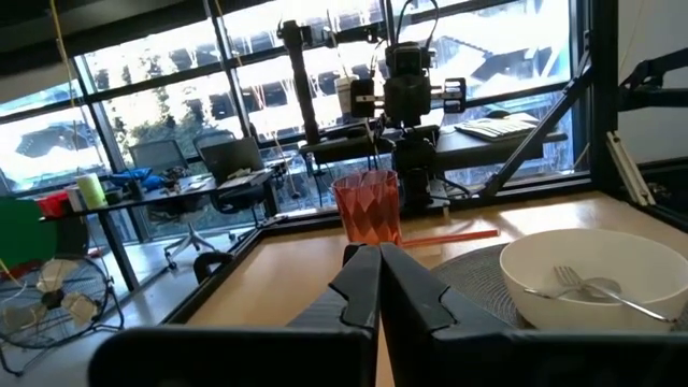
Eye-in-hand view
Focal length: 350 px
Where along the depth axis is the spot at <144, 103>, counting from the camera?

3519 millimetres, roughly.

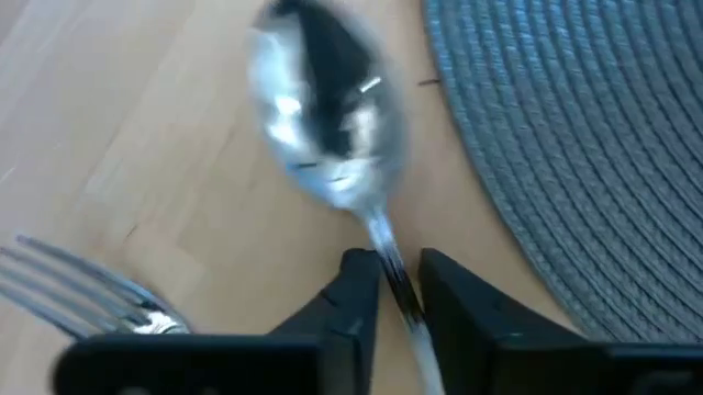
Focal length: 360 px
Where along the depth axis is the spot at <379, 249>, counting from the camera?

102 millimetres, roughly.

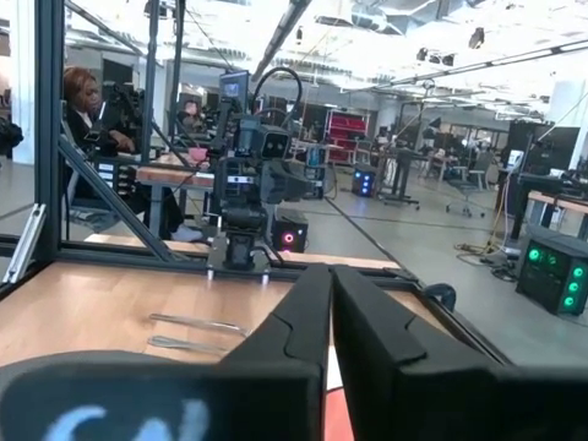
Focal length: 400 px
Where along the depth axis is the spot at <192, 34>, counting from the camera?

4713 millimetres, roughly.

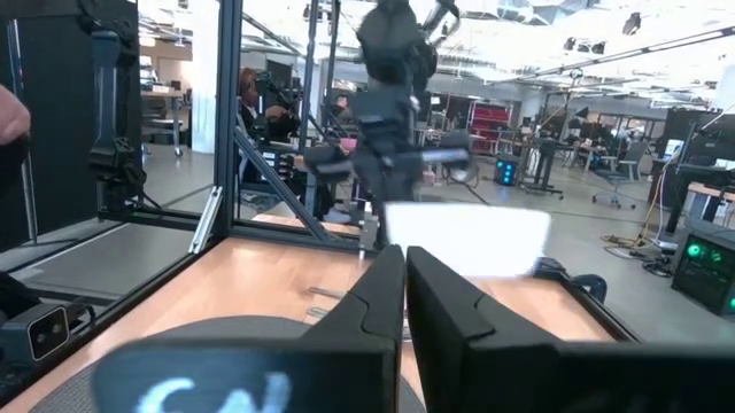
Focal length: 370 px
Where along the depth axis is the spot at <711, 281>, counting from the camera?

2636 millimetres, roughly.

